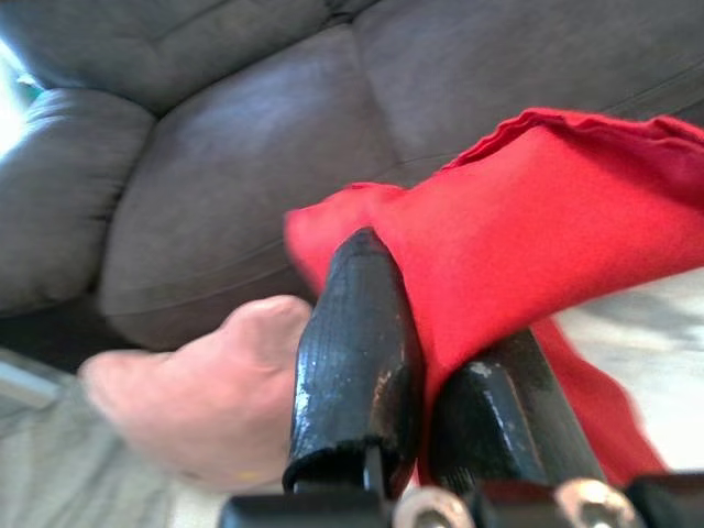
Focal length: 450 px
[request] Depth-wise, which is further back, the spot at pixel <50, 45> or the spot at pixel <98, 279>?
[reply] spot at pixel <50, 45>
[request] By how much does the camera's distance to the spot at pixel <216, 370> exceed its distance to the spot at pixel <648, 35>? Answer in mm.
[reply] 140
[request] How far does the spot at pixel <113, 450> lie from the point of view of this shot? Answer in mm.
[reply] 1022
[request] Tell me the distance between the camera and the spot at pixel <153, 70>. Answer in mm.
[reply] 924
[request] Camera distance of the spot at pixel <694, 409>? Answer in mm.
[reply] 623
